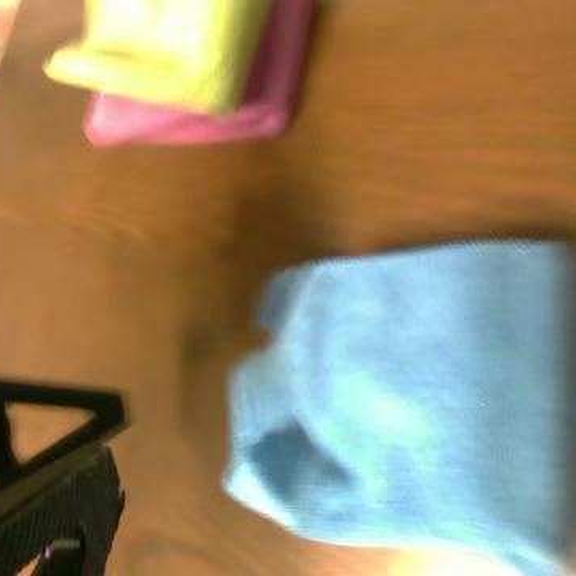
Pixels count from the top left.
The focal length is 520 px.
Prompt: How far do I shift left or right to line up with the blue cloth at (402, 399) (metres)?
Response: Right: 0.018 meters

Prompt: How far must the jaws travel forward to reach the level of the blue cloth at (402, 399) (metres)?
Response: 0.103 meters

